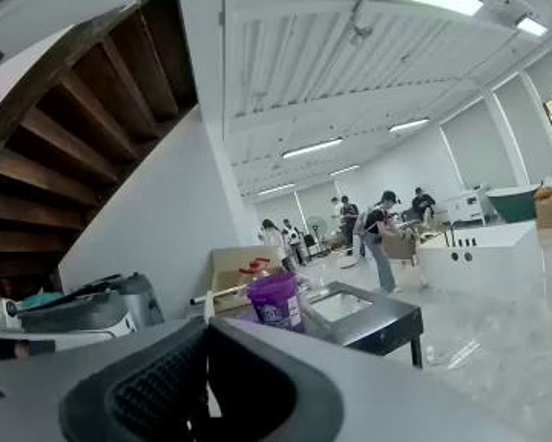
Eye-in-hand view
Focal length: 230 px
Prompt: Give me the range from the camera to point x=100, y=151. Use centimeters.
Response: 139.1

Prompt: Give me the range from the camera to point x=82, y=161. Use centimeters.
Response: 114.5

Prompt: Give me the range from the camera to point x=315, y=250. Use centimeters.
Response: 557.6

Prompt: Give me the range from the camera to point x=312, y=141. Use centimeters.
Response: 445.6

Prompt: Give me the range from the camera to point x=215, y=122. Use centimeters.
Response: 225.0

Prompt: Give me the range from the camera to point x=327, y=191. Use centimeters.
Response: 562.2

